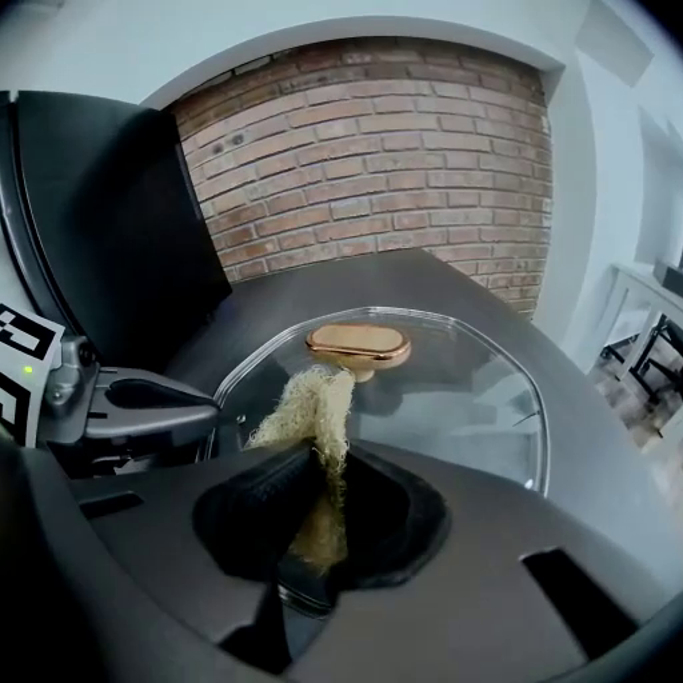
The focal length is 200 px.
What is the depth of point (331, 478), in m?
0.095
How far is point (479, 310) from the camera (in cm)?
25.3
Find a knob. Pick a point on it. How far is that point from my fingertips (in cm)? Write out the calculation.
Where the fingertips would meet: pixel (317, 430), depth: about 10.7 cm
Knob: pixel (358, 346), depth: about 13.0 cm
Forward = object depth - fingertip depth = 13.0 - 10.7 = 2.3 cm
Right of the fingertips: about 2.5 cm
Down from the fingertips: about -4.6 cm
Straight-line distance = sqrt(forward^2 + right^2 + down^2) = sqrt(2.3^2 + 2.5^2 + (-4.6)^2) = 5.7 cm
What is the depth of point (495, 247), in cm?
56.4
